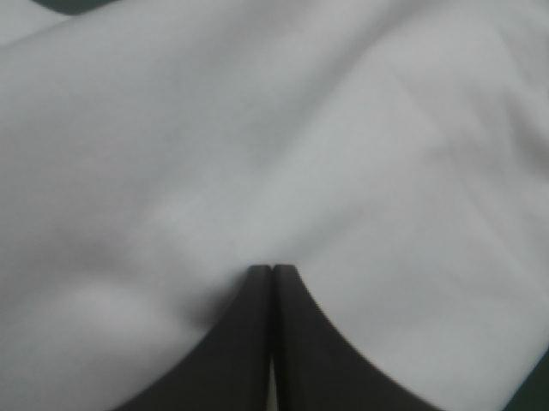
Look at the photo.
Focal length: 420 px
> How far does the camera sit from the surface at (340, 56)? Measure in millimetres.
~149 millimetres
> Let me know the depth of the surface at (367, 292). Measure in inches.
~5.5 inches
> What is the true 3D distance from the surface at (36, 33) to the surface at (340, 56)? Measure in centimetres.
~9.3 centimetres
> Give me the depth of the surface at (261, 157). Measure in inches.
~5.2 inches
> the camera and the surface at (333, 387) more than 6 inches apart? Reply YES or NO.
NO
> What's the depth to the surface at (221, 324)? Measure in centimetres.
~8.5 centimetres
